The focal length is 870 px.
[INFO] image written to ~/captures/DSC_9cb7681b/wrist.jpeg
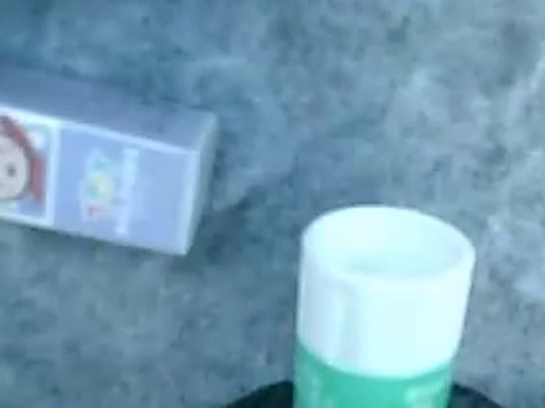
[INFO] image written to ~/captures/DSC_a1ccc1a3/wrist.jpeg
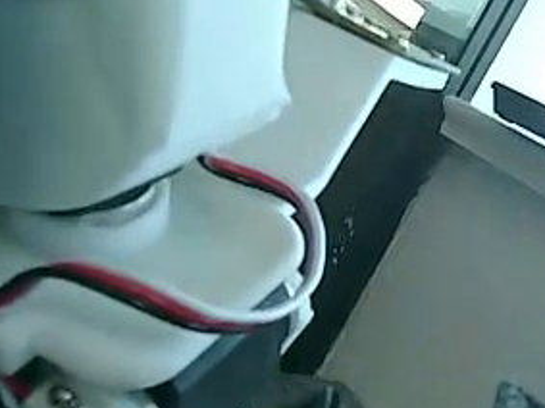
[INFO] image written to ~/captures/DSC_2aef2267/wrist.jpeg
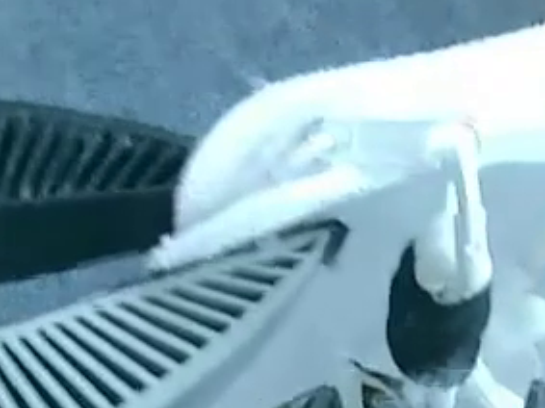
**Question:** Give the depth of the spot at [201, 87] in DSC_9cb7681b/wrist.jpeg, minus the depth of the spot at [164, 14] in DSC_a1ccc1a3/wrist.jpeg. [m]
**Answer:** 0.023 meters

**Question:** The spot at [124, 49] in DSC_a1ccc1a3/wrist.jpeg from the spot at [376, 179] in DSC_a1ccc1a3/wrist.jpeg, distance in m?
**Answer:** 0.630 meters

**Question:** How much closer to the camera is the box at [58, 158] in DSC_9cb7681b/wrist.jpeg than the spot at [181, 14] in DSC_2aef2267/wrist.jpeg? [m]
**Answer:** 0.297 meters

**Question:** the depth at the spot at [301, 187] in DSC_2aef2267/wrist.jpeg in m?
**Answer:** 0.151 meters

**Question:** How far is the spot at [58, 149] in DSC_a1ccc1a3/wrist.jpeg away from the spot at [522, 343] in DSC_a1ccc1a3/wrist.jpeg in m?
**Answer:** 0.531 meters

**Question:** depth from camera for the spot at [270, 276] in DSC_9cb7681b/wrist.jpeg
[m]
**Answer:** 0.137 meters

